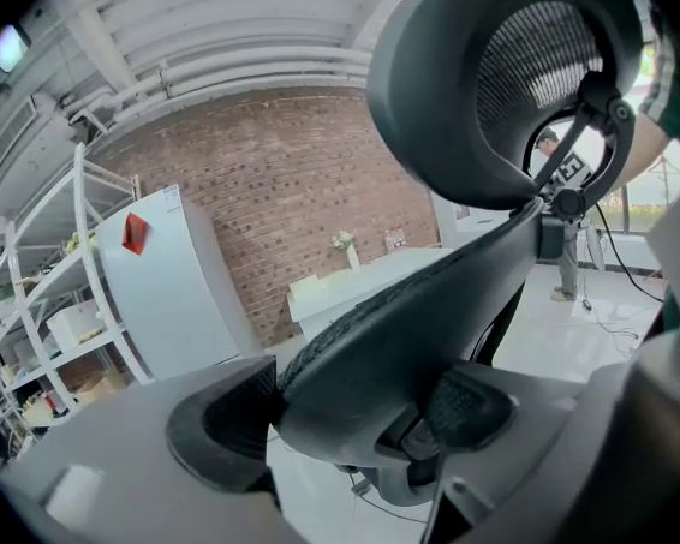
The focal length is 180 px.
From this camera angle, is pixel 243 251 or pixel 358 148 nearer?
pixel 243 251

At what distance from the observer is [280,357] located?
1363 millimetres

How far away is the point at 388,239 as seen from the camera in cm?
171.1

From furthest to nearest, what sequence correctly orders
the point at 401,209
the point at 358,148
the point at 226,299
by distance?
the point at 401,209 → the point at 358,148 → the point at 226,299

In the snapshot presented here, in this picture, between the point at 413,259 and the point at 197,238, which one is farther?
the point at 413,259

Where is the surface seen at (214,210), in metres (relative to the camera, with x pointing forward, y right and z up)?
(1.207, -0.964, 0.463)

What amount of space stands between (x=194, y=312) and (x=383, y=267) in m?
1.25

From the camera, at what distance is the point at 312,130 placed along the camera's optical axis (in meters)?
1.38

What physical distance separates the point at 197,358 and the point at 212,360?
0.07 m

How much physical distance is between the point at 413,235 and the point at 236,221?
1730 millimetres

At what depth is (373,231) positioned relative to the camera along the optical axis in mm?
1701

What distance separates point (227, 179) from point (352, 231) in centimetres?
113.2

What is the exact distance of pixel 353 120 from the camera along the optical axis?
4.892 ft

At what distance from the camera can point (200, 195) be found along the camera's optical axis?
1149 mm

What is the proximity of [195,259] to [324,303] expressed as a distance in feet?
2.27

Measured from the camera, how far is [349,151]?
1.52m

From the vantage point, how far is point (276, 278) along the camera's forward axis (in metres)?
1.44

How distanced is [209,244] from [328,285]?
2.724ft

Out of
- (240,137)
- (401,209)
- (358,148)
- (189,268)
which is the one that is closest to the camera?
(189,268)

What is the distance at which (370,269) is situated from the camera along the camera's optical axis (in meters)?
1.43

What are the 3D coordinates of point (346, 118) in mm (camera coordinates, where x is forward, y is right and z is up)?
(1464, 45, 1516)

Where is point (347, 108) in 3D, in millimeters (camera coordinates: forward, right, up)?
(1453, 56, 1649)

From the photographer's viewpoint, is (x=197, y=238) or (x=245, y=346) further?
(x=245, y=346)
